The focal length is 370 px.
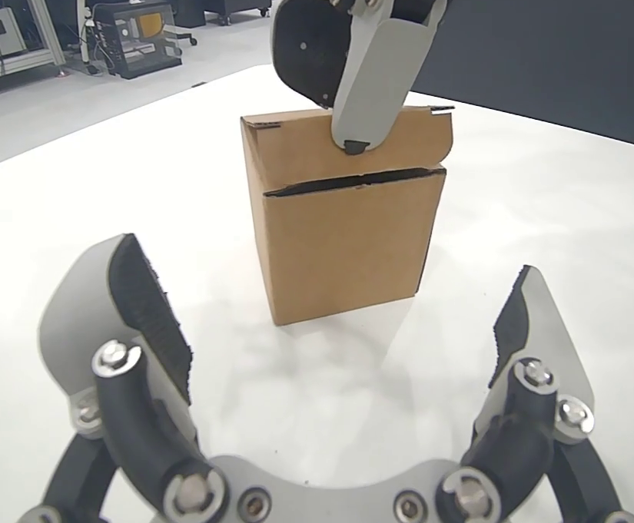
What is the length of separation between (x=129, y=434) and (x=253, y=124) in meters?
0.11

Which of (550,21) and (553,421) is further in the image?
(550,21)

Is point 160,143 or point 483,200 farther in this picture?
point 160,143

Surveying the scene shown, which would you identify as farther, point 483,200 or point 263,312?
point 483,200

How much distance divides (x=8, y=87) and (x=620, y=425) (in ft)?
11.72

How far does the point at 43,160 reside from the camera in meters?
0.34

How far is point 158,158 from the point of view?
0.34 m

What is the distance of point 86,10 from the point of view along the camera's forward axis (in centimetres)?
252.5

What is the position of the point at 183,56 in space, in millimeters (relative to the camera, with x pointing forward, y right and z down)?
(3113, -1156, -1769)

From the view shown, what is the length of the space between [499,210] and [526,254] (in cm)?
5.0

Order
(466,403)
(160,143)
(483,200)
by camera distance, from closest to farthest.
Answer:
(466,403) < (483,200) < (160,143)

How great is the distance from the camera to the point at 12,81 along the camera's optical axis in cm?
262.4

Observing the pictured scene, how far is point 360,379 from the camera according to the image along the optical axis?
0.572ft

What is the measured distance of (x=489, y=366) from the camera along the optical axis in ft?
0.58

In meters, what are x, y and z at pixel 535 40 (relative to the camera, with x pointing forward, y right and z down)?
(0.788, 0.501, -0.509)

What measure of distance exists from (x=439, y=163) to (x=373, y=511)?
0.14 meters

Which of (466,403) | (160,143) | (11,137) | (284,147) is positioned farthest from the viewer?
(11,137)

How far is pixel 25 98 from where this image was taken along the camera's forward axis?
7.739 ft

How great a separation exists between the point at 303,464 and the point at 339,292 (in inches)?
3.18

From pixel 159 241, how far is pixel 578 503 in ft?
0.82

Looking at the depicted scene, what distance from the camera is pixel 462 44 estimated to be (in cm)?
88.4

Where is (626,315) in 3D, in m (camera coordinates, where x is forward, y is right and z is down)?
(0.199, 0.178, 0.031)

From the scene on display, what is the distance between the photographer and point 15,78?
267.6 centimetres
